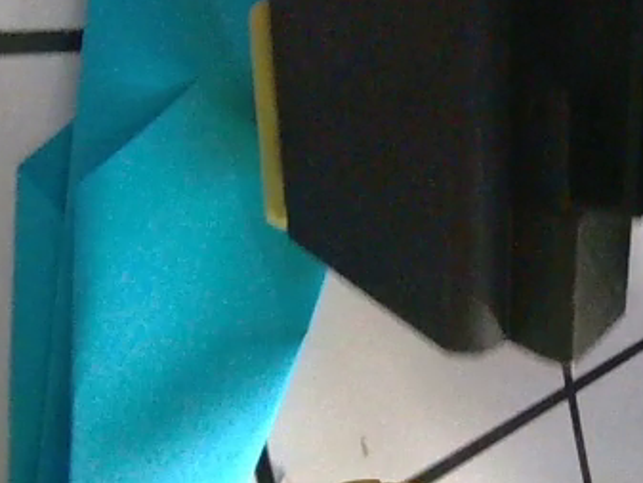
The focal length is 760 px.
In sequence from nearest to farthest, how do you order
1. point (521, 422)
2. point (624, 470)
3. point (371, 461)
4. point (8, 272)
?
point (8, 272) < point (371, 461) < point (521, 422) < point (624, 470)

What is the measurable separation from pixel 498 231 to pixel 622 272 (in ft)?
0.071

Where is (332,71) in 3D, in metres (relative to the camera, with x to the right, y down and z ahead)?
(0.002, -0.022, 0.100)

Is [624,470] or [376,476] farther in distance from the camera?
[624,470]

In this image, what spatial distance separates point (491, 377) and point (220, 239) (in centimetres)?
8.3

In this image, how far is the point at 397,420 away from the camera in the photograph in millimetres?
164

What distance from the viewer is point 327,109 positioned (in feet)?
0.337

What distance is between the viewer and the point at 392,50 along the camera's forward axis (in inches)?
3.61

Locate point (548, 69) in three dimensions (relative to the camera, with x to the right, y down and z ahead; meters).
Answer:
(0.026, -0.020, 0.086)

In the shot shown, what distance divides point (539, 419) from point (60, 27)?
5.77 inches

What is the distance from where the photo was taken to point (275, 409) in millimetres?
143

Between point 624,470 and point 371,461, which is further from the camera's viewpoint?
point 624,470

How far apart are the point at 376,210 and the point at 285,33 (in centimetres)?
2.8

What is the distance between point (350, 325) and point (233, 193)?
0.038 m

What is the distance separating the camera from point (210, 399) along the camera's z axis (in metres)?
0.135

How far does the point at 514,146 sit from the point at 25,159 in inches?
2.99

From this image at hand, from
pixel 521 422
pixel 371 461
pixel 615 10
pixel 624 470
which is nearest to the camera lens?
pixel 615 10

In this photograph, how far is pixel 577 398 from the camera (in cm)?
20.7

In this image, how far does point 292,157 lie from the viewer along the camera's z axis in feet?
0.361

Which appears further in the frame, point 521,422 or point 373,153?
point 521,422

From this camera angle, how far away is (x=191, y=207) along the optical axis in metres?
0.136

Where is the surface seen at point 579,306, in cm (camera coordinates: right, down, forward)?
(3.1, 0.8, 9.0)

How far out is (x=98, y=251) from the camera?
0.125m
